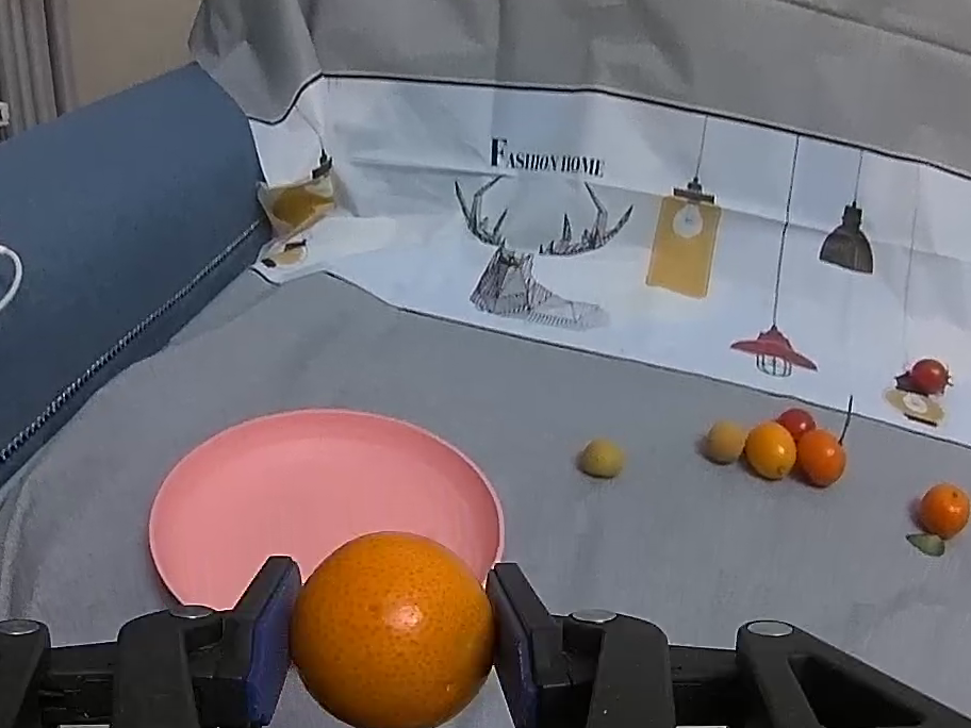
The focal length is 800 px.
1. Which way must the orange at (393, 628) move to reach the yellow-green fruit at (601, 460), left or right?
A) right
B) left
A)
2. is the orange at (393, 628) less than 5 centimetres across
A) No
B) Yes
B)
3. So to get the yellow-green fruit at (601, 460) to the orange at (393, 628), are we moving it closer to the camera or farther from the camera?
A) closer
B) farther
A)
